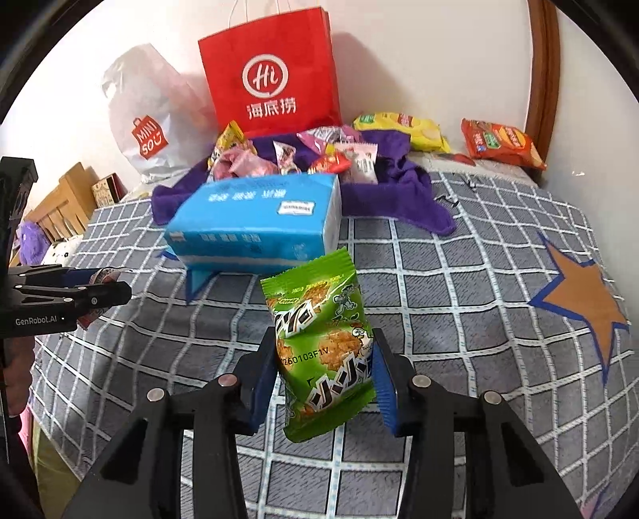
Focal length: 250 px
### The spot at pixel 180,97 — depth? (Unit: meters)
0.330 meters

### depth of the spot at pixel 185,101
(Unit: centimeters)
34.2 centimeters

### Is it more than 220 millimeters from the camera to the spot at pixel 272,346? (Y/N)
N

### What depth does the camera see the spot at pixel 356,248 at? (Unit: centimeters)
22.9 centimeters

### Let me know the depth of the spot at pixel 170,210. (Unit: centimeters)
28.6 centimeters

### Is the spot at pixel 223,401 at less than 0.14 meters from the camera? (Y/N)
Y

